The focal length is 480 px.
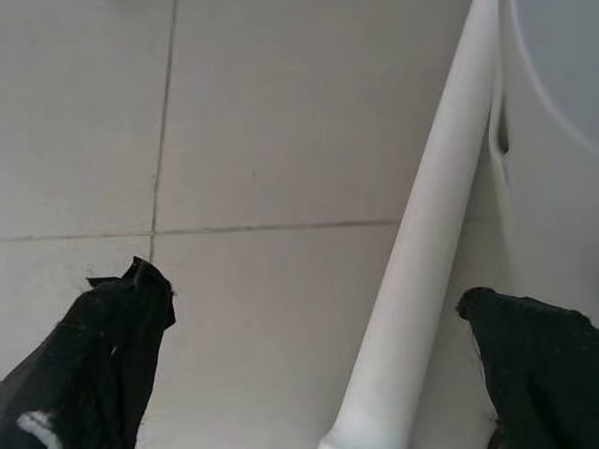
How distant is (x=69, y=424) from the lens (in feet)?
0.193

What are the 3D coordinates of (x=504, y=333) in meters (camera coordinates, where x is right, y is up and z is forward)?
(0.037, -0.019, 0.086)

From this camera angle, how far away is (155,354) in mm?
90

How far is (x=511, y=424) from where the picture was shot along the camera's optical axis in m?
0.081

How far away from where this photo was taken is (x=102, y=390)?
0.216 ft

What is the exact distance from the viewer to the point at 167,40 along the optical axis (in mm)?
419

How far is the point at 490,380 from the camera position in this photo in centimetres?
9.2

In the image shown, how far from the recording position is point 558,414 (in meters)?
0.069

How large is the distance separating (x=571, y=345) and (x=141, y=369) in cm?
6.7

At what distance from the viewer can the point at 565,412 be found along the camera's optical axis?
0.068 m

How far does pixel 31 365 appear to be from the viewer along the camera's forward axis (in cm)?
6.4

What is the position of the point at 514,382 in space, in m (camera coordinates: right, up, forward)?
(0.036, -0.027, 0.081)

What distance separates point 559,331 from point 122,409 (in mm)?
68

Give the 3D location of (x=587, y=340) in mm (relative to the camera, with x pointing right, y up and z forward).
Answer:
(42, -17, 70)
